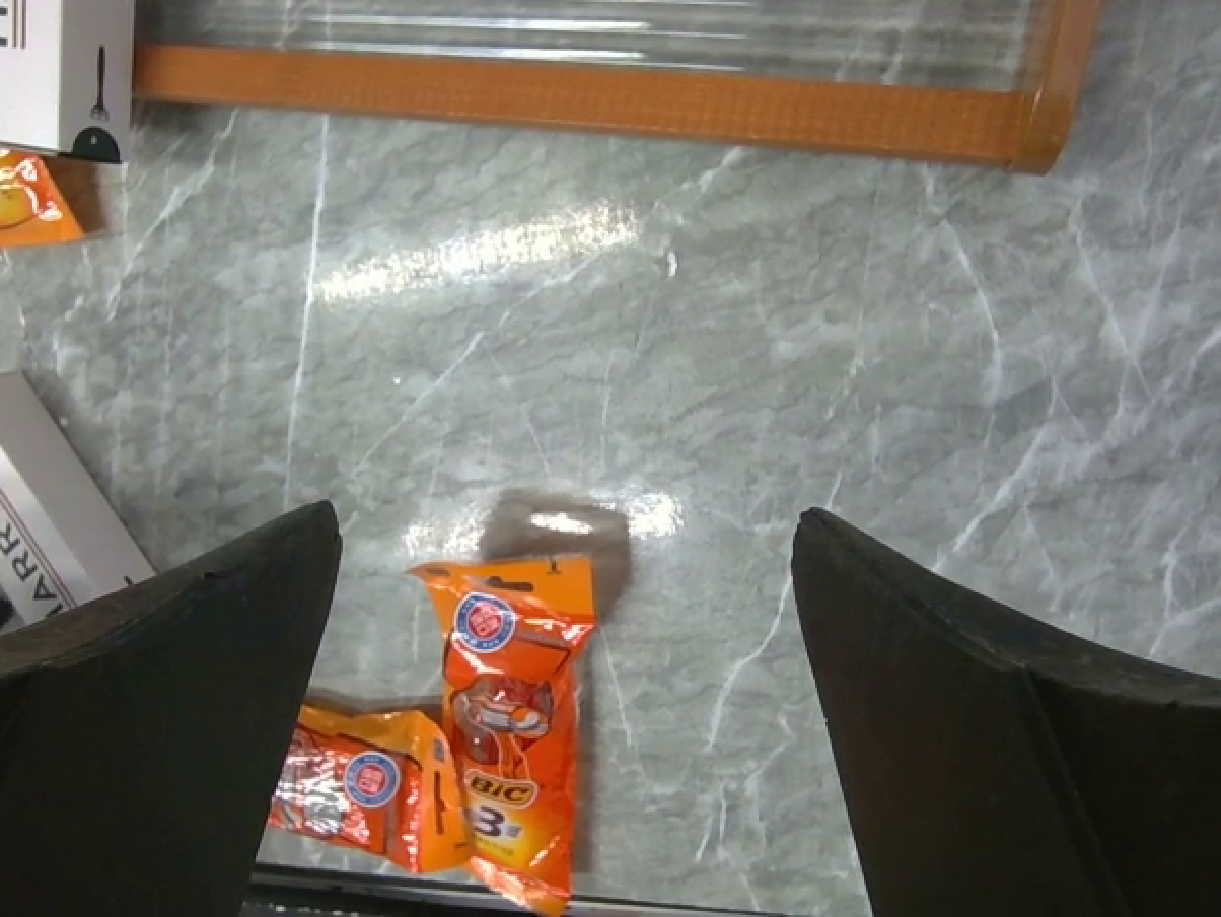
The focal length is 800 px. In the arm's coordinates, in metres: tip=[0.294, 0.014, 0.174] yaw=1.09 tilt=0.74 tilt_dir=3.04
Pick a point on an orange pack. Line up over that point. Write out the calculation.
Orange pack: at (366, 784)
Spot straight below the gripper: (718, 392)
Gap right in the image ≈ -0.149 m
Gap up in the image ≈ -0.184 m
Image right, in the arm's axes = (cos(yaw), sin(yaw)) = (cos(1.09), sin(1.09)) = (0.462, 0.887)
Image up, in the arm's axes = (-sin(yaw), cos(yaw)) = (-0.887, 0.462)
Move = gap right × image right + gap up × image up = -0.149 × (0.462, 0.887) + (-0.184) × (-0.887, 0.462) = (0.094, -0.217) m
Target = tip + move = (0.294, 0.014) + (0.094, -0.217) = (0.388, -0.203) m
Distance to move = √(0.094² + (-0.217)²) = 0.236 m
Lined up already (within 0.02 m)? 0.236 ≥ 0.02, so no
